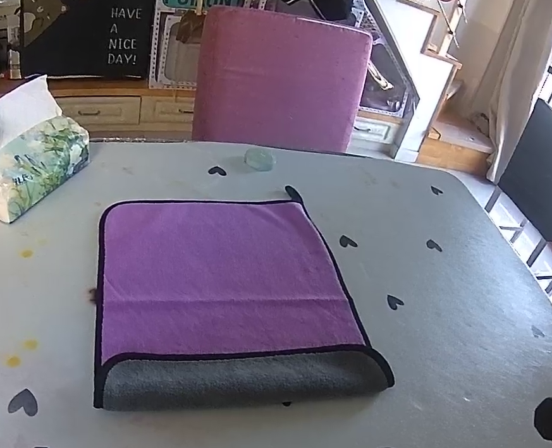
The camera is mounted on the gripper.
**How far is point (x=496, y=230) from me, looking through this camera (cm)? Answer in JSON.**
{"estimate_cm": 81.9}

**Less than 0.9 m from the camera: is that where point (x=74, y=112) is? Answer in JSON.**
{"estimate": false}

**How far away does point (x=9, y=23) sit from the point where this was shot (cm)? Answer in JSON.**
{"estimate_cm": 191.2}

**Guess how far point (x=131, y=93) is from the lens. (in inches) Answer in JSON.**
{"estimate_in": 82.4}

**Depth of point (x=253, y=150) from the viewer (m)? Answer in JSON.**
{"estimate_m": 0.760}

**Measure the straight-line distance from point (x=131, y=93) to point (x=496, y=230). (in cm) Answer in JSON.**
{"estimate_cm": 177.0}

